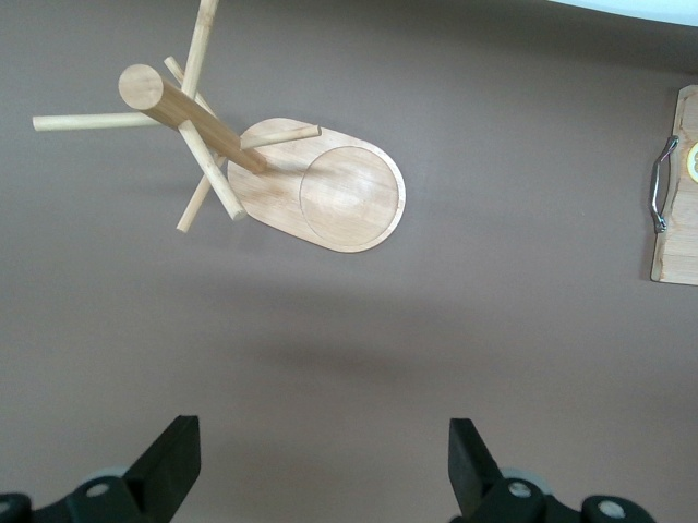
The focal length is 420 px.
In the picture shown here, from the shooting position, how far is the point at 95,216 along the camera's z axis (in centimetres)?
51.7

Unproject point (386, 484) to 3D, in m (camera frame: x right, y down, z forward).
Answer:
(0.045, 0.286, 0.551)

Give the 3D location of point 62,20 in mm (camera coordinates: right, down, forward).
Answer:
(-341, -290, 495)

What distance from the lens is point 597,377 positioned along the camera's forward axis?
1.765 feet

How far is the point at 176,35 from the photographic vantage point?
19.55 inches

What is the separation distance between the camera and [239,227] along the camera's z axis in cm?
51.9

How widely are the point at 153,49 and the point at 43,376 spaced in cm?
43.1

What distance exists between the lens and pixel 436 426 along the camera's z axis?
544mm

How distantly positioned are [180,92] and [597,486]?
0.655 meters

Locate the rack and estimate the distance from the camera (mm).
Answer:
[327, 185], 507 mm

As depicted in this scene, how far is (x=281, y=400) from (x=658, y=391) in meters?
0.485

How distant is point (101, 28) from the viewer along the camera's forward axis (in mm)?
496

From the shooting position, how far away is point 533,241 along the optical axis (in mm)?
520

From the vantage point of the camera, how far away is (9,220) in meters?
0.517

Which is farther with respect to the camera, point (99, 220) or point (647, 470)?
point (647, 470)

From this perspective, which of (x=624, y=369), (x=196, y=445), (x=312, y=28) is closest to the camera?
(x=196, y=445)

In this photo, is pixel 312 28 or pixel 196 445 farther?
pixel 312 28

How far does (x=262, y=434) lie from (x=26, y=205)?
40.9cm
